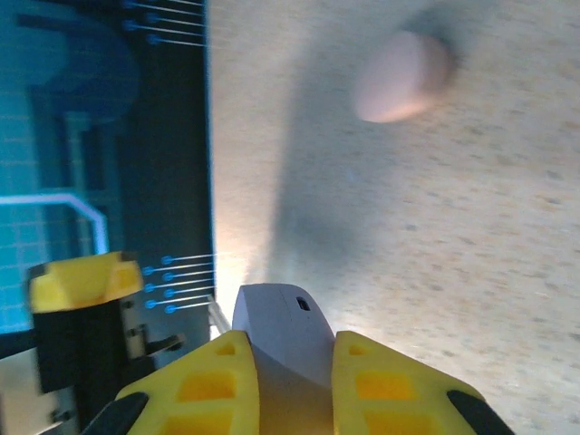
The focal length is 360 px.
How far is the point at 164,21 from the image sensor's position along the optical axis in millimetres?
662

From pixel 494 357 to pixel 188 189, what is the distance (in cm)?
65.6

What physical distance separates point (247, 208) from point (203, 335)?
425 millimetres

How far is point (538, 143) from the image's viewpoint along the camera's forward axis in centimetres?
14.6

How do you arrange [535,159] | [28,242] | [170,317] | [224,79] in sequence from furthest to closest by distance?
[170,317]
[28,242]
[224,79]
[535,159]

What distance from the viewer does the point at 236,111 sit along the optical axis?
514 millimetres

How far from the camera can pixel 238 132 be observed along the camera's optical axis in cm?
51.3

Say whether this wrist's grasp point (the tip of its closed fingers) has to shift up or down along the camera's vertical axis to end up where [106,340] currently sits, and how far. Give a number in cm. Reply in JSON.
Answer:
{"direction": "down", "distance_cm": 4.4}

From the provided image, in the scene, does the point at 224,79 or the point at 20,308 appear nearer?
the point at 224,79

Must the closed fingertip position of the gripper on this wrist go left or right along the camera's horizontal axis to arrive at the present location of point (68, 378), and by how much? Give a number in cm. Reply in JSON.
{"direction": "left", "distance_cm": 14.0}

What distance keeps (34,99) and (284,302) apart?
2.286ft

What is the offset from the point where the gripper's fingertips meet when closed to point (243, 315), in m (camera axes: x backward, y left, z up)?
(-0.009, 0.015, 0.007)

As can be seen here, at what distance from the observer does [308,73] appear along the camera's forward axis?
31.8 centimetres

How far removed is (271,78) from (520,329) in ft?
1.105

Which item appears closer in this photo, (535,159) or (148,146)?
(535,159)

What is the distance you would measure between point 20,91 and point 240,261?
1.540 feet

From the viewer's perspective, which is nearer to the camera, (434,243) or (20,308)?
(434,243)

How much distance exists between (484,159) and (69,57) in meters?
0.697

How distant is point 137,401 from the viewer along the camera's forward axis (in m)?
0.061

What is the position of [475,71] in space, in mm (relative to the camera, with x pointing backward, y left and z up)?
(-170, -89, 73)

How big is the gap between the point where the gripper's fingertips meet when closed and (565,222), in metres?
0.122

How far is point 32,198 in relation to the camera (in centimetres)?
61.9

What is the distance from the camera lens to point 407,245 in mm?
221

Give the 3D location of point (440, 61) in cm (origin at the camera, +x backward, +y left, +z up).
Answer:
(-17.5, -7.4, 7.9)

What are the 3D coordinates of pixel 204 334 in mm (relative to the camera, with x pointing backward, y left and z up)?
(-797, 196, -256)

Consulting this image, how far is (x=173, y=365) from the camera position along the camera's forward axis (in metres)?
0.073

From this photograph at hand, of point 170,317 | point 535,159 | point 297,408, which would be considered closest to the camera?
point 297,408
